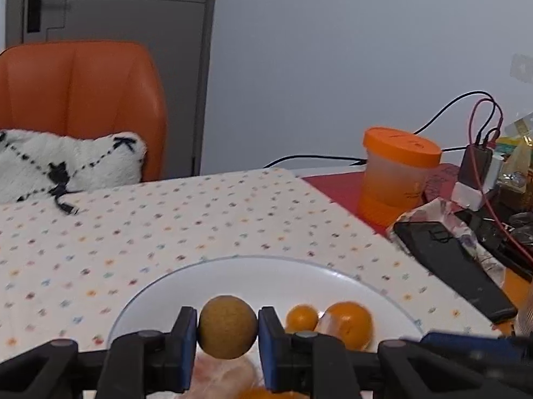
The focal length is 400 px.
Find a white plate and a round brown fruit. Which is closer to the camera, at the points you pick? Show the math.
White plate: pixel (147, 298), depth ≈ 26.1 cm
Round brown fruit: pixel (227, 326), depth ≈ 14.4 cm
Comparison: 14.4 < 26.1
Answer: round brown fruit
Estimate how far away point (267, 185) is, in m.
0.540
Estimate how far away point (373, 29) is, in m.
0.945
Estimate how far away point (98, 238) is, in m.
0.387
